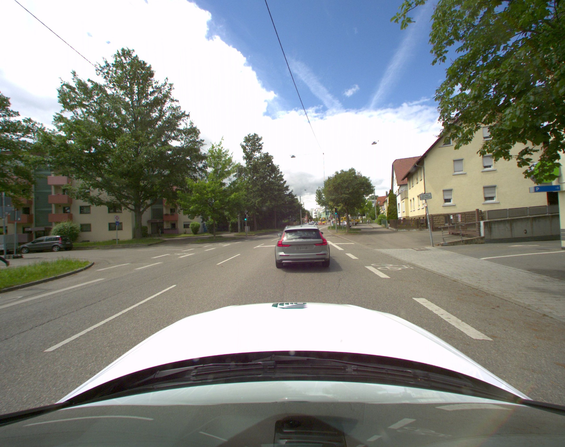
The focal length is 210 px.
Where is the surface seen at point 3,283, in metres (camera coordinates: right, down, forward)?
(-8.40, 1.80, 6.27)

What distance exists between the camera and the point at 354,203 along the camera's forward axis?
23705 millimetres

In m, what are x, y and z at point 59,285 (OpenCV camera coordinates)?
(-7.09, 1.96, 6.60)

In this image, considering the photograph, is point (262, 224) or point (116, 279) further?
point (262, 224)

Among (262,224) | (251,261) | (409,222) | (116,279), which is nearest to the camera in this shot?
(116,279)

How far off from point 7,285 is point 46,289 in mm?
1238

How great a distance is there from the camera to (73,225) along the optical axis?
104 ft

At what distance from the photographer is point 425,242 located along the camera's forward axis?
42.7 feet

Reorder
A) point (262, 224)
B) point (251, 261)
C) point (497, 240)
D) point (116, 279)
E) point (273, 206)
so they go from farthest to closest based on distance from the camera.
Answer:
point (262, 224)
point (273, 206)
point (497, 240)
point (251, 261)
point (116, 279)

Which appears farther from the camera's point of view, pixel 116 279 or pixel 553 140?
pixel 116 279

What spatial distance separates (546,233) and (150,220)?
47.6 m

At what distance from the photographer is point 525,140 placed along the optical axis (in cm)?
393

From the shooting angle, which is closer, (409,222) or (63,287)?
(63,287)

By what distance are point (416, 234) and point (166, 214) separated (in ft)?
134

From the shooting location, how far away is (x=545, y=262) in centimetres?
689

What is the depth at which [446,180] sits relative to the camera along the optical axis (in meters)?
21.6

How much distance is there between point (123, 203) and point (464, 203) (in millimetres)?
39018

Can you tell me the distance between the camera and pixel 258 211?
4211 centimetres

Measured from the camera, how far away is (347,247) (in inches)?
503

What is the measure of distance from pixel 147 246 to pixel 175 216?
67.6 feet

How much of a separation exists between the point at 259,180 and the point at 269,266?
28.2 metres

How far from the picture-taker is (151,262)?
34.5ft

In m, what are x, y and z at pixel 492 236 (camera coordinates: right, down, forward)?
(11.81, 0.80, 12.12)
